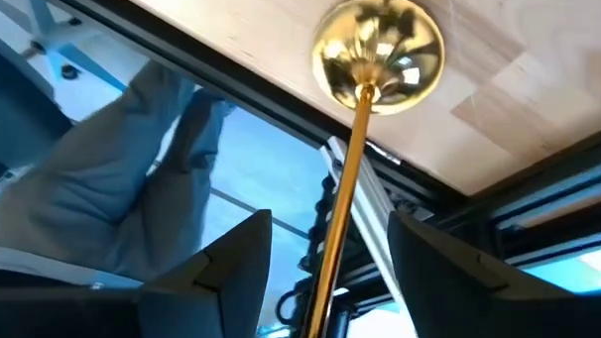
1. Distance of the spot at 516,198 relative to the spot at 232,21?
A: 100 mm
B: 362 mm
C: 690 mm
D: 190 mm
D
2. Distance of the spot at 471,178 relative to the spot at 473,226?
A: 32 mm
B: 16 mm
A
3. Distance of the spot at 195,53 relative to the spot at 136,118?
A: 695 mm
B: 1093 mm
A
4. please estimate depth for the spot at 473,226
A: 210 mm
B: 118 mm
A
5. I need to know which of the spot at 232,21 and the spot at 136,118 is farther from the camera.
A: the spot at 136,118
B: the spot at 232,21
A
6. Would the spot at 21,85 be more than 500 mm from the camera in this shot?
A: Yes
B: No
A
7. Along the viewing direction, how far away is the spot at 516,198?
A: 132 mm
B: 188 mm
B
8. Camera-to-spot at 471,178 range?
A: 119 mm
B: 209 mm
B
